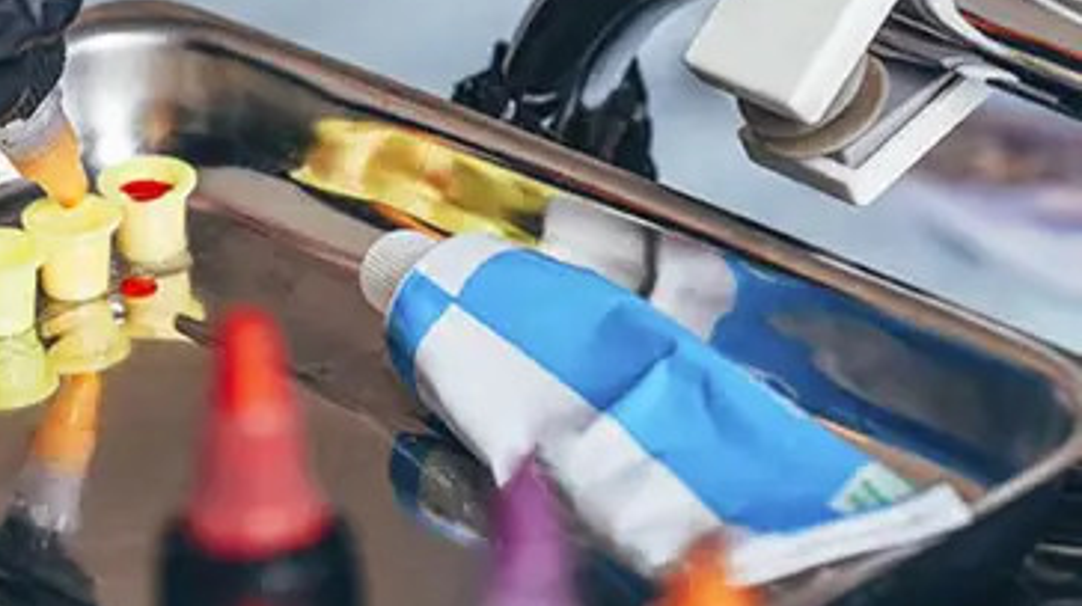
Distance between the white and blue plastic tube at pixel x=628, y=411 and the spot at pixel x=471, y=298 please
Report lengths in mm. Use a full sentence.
The spot at pixel x=471, y=298 lies at a distance from the white and blue plastic tube at pixel x=628, y=411 of about 41 millimetres.
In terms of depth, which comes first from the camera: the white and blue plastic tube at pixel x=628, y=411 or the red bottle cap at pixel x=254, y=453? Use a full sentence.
In the depth comparison of the white and blue plastic tube at pixel x=628, y=411 and the red bottle cap at pixel x=254, y=453, the closer one is the red bottle cap.
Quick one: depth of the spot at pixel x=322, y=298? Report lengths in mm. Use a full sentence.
The distance between the camera and the spot at pixel x=322, y=298 comes out to 777 millimetres.
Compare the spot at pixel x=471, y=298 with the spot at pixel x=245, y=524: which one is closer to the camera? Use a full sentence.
Of the two, the spot at pixel x=471, y=298 and the spot at pixel x=245, y=524, the one nearest the camera is the spot at pixel x=245, y=524.
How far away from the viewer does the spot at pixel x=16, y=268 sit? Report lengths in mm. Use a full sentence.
The camera sees the spot at pixel x=16, y=268 at a depth of 763 millimetres.
